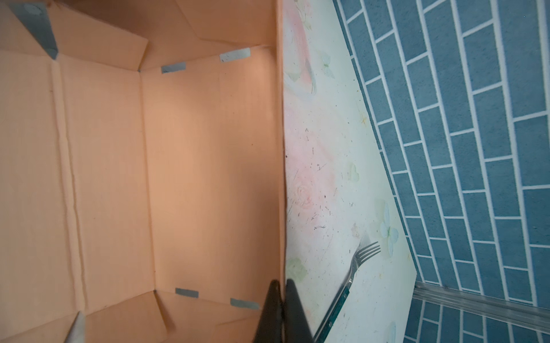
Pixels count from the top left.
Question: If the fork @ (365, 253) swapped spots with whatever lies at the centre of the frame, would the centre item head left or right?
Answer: Right

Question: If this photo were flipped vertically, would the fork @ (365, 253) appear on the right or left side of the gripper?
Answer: Right

